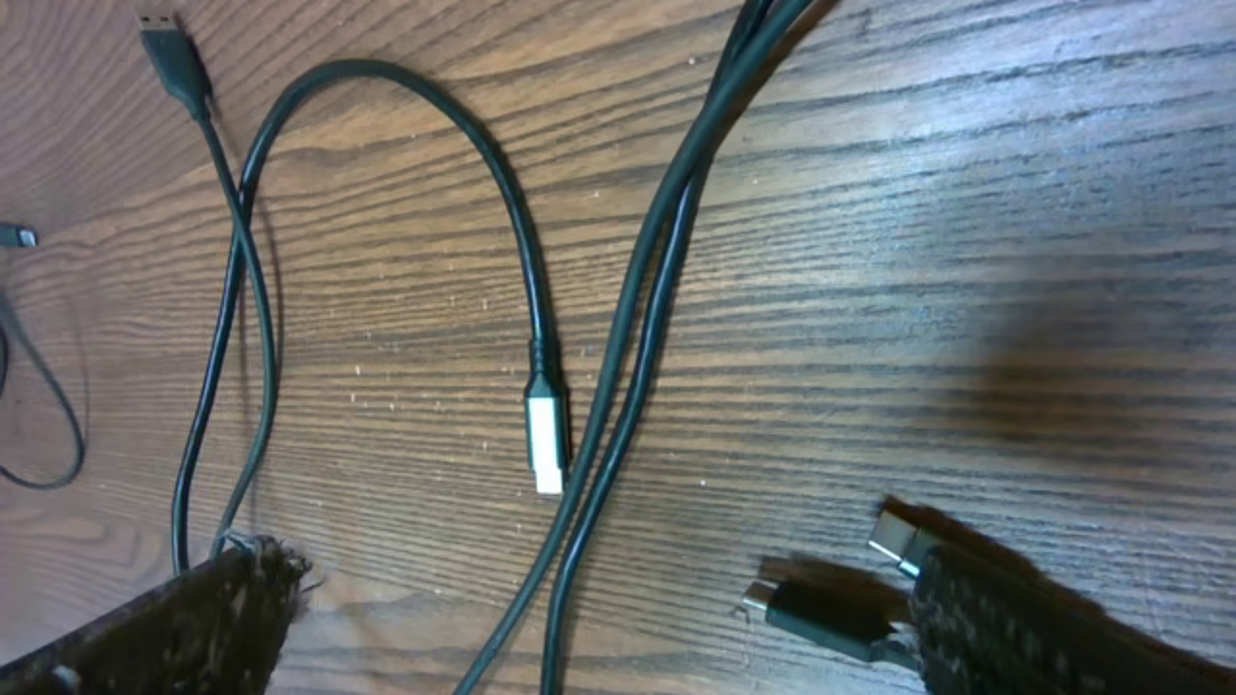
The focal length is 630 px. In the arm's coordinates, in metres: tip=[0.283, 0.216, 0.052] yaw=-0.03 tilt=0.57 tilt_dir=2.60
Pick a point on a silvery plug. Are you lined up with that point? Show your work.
Silvery plug: pixel (547, 435)
Spot straight below the gripper: (741, 456)
Error right in the image ≈ -0.052 m
Error up in the image ≈ -0.002 m
Image right, in the arm's axes = (cos(yaw), sin(yaw)) = (cos(-0.03), sin(-0.03)) = (1.000, -0.030)
Image up, in the arm's axes = (-sin(yaw), cos(yaw)) = (0.030, 1.000)
Move = error right × image right + error up × image up = -0.052 × (1.000, -0.030) + (-0.002) × (0.030, 1.000) = (-0.052, 0.000) m
Target = tip + move = (0.283, 0.216) + (-0.052, 0.000) = (0.231, 0.216) m
Length of the move = √((-0.052)² + 0.000²) = 0.052 m
Lined up (within 0.02 m)? 0.052 ≥ 0.02, so no
